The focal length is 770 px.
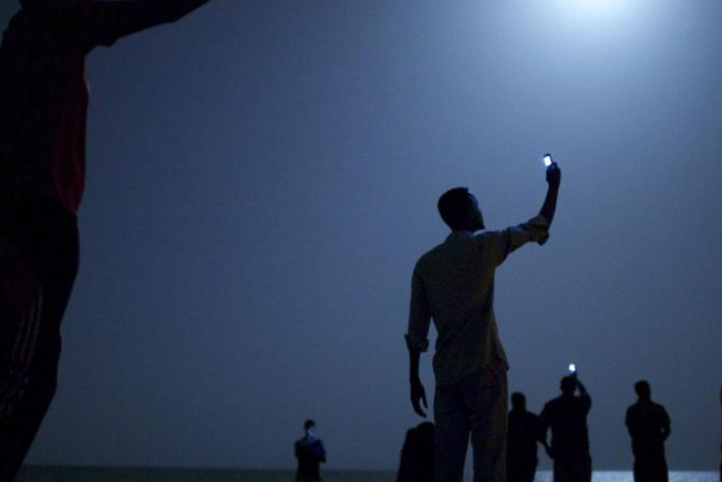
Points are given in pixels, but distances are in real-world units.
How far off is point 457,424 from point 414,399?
577mm

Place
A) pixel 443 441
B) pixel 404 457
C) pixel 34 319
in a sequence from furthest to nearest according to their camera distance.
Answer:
pixel 404 457
pixel 443 441
pixel 34 319

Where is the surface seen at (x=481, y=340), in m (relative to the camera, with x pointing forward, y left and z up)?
(3.97, -0.62, -0.52)

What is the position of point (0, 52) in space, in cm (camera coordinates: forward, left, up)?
(258, 121, 63)

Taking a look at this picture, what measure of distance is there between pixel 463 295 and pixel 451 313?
0.12 meters

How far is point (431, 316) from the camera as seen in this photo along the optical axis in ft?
14.5

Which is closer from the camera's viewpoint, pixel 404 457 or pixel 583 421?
pixel 404 457

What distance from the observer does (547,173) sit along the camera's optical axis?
4529 millimetres

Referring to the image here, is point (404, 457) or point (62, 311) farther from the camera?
point (404, 457)

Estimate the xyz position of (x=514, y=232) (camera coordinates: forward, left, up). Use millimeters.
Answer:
(4097, -823, 46)

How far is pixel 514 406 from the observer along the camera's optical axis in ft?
36.9

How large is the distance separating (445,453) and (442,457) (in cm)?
3

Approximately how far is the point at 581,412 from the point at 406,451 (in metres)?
3.66

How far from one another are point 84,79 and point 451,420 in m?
2.50

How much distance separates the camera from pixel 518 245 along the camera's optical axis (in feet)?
13.4

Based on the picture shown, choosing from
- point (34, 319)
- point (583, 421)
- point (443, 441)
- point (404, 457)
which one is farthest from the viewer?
point (583, 421)

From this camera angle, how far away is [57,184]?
2393mm

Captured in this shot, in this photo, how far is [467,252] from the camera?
13.5 feet

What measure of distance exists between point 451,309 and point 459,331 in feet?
0.43

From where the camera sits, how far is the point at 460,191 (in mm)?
4468

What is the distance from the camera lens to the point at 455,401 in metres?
4.02

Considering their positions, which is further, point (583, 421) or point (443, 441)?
point (583, 421)

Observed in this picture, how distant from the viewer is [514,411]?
36.7 ft
